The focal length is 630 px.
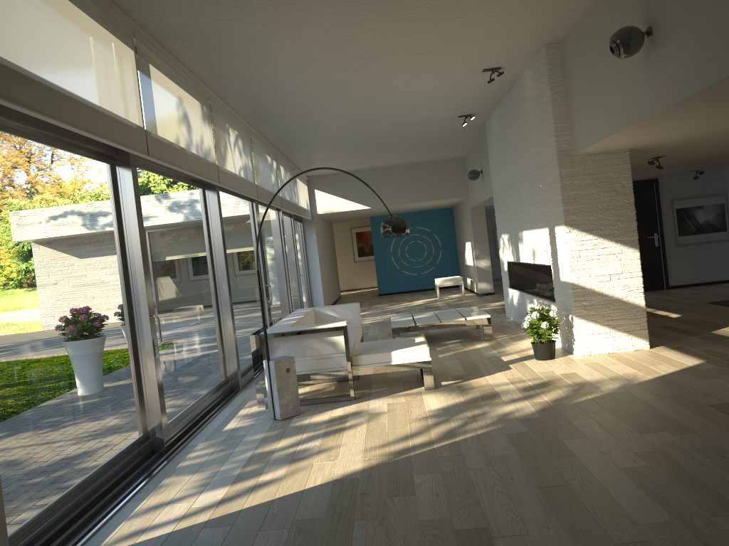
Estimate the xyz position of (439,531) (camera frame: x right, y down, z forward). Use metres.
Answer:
(0.33, 1.16, 2.75)

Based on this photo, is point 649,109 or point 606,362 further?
point 606,362

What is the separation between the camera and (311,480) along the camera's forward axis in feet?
11.7

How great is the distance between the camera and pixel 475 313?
8064 mm

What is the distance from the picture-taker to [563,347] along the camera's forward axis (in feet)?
21.9

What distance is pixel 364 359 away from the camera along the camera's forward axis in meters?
5.47

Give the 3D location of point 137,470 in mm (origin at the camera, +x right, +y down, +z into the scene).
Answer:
(-1471, 1330, 4083)

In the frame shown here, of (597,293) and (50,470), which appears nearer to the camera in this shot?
(50,470)

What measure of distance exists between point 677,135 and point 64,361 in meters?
5.10

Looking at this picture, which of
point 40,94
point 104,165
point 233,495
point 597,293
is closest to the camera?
point 40,94

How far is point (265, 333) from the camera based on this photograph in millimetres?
5004

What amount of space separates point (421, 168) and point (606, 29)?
894 centimetres

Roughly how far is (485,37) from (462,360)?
3211 mm

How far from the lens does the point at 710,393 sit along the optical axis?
439 centimetres

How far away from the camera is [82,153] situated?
3.98 metres

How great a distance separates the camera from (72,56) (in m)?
3.47

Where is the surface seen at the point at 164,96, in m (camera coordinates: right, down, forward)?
(-1.57, -1.32, 4.95)

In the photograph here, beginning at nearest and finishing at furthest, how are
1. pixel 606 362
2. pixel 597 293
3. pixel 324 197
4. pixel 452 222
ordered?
pixel 606 362, pixel 597 293, pixel 324 197, pixel 452 222

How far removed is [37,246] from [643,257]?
1015 cm

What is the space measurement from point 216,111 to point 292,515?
461cm

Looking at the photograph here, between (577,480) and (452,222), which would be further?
(452,222)

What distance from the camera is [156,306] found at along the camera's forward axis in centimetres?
471

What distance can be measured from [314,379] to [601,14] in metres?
3.80
